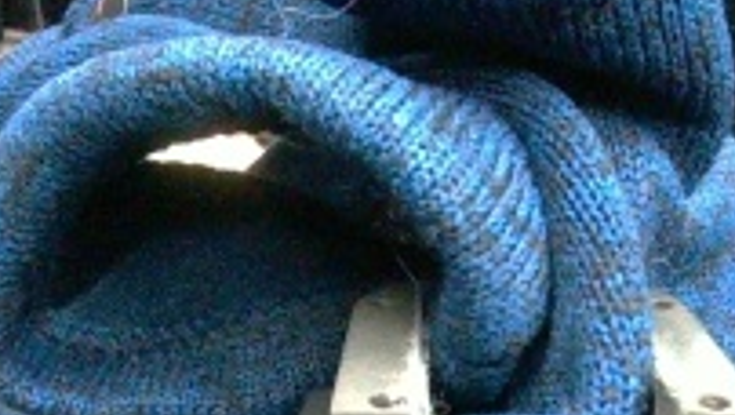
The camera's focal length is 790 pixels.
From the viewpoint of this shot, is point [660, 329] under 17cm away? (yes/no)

yes

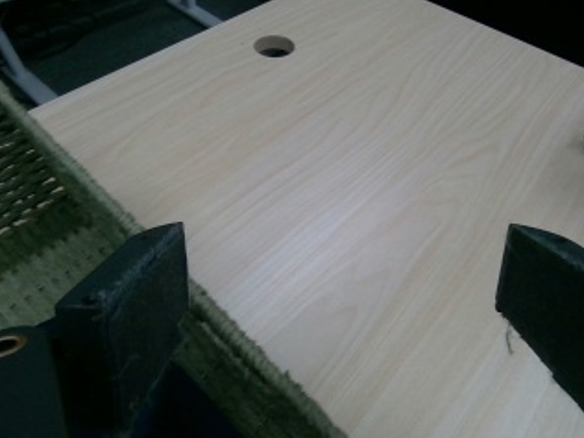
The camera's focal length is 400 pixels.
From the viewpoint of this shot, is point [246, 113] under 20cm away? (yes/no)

no

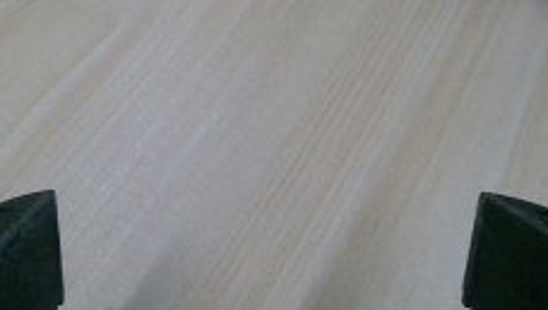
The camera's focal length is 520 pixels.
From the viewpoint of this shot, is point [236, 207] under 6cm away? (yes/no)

no

